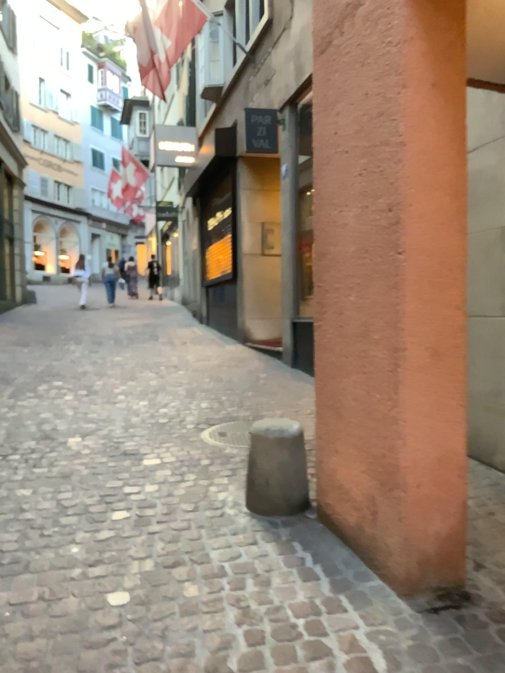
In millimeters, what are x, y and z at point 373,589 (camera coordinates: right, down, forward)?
(453, 965, 2102)

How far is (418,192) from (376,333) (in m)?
0.54

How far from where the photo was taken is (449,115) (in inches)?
79.9

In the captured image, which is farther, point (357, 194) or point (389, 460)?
point (357, 194)

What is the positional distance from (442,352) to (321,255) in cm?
77

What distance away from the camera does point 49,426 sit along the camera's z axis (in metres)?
4.34

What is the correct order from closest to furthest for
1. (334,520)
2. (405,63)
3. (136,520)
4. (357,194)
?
(405,63)
(357,194)
(334,520)
(136,520)

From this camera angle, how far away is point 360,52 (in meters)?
2.26

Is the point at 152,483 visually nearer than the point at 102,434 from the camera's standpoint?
Yes

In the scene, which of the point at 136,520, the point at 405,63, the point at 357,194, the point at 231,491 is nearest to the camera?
the point at 405,63

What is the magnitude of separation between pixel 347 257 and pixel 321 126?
62 cm

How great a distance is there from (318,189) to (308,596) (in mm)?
1700

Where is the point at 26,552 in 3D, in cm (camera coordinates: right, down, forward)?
(-98, 97, 245)

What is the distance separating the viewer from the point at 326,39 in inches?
97.6

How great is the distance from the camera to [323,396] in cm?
251

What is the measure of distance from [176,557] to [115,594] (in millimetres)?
326

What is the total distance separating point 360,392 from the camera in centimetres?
234

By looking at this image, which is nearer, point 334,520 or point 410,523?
point 410,523

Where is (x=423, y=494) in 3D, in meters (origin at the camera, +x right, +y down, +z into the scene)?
(0.64, 0.62, 2.11)

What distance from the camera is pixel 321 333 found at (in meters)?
2.50

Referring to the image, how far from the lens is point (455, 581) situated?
6.93 feet

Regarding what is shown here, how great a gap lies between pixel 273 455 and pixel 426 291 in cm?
115

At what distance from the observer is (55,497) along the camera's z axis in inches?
119
